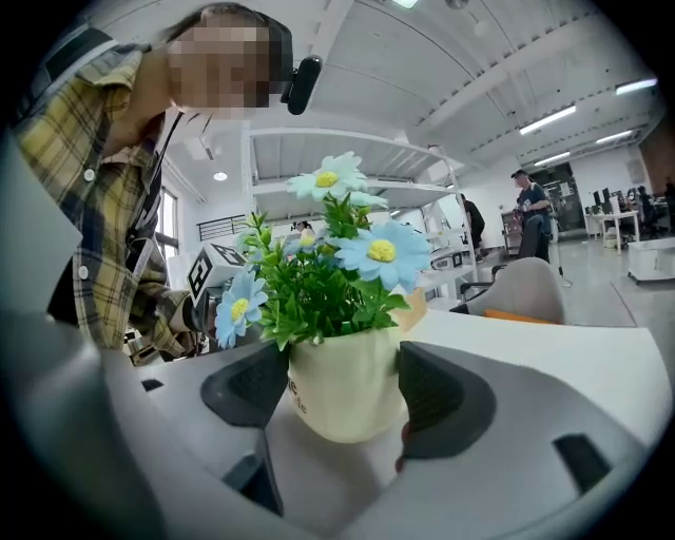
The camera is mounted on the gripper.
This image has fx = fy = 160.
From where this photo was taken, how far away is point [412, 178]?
Roughly 2050 millimetres.
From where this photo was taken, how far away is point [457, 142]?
Roughly 2692 millimetres.
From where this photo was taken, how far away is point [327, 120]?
Roughly 1659 millimetres.
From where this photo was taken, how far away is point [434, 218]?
Roughly 1954 millimetres.
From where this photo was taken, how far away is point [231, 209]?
Roughly 5800 millimetres.
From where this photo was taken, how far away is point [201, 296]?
Roughly 164 millimetres.
